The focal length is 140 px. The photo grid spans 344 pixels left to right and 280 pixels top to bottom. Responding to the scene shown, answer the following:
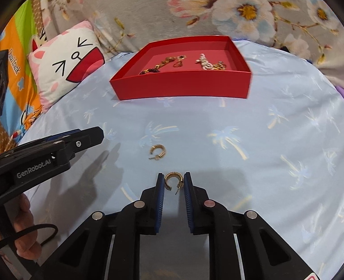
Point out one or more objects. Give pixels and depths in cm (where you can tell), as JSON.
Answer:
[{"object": "cat-face cushion", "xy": [66, 65]}, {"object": "gold hoop earring", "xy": [171, 179]}, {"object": "red tray", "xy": [180, 86], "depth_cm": 20.6}]

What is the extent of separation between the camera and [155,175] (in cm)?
13.9

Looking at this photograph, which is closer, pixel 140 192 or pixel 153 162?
pixel 140 192

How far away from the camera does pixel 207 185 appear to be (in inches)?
4.78

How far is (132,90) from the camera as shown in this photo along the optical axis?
22.8 cm

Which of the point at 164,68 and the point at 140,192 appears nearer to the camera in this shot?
the point at 140,192

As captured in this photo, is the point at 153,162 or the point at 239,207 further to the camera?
the point at 153,162

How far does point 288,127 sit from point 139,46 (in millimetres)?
594

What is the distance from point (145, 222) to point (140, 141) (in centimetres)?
11.9

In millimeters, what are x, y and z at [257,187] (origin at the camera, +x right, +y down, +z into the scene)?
(82, 45, 108)

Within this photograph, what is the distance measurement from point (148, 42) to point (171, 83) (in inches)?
16.31

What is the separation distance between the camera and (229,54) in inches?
11.74

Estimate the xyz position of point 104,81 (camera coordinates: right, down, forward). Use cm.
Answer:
(-20.4, -17.8, 35.6)

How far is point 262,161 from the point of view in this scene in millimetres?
124

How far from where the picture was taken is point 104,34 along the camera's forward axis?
0.442m

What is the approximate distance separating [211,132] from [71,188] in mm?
198

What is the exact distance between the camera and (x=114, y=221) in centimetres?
6.3

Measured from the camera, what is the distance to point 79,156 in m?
0.177
